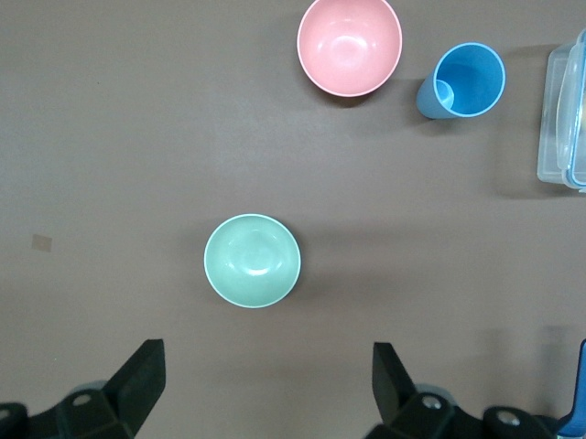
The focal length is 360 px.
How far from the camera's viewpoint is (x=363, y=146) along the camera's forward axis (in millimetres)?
522

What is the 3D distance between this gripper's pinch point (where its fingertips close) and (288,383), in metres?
0.459

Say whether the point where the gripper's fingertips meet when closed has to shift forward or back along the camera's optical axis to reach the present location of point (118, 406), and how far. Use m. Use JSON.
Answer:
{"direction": "back", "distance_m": 0.051}

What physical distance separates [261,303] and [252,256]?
0.075 m

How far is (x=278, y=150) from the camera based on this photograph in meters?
0.525

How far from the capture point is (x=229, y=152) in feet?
1.727

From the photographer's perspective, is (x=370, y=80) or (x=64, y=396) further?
(x=64, y=396)

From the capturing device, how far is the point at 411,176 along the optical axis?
52.7cm

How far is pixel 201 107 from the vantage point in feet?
1.698

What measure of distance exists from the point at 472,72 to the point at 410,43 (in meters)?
0.102

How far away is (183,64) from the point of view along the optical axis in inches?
20.06

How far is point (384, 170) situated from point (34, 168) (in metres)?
0.528

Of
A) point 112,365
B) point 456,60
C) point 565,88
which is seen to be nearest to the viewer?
point 456,60

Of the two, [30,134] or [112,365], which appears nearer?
[30,134]

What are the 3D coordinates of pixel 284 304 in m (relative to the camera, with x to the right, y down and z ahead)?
(-0.017, 0.131, 0.558)

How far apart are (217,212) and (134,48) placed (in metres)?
0.266

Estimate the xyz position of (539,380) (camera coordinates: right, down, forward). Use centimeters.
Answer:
(39.5, 25.9, 56.8)

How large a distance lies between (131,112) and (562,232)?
0.674m

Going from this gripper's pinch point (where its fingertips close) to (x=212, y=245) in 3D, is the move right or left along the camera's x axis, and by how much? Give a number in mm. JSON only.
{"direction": "left", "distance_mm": 106}

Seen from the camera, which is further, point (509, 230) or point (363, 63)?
point (509, 230)

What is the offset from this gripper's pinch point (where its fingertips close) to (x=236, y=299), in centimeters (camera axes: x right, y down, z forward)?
(-7.3, 5.2, 34.1)

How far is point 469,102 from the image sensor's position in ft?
1.546

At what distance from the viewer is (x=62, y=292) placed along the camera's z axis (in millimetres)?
557

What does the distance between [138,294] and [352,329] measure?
1.126 ft

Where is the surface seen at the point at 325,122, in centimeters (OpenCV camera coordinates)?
(4.4, -14.5, 51.8)

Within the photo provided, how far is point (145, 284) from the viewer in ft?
1.821

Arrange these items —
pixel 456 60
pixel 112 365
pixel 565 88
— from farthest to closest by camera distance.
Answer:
1. pixel 112 365
2. pixel 565 88
3. pixel 456 60
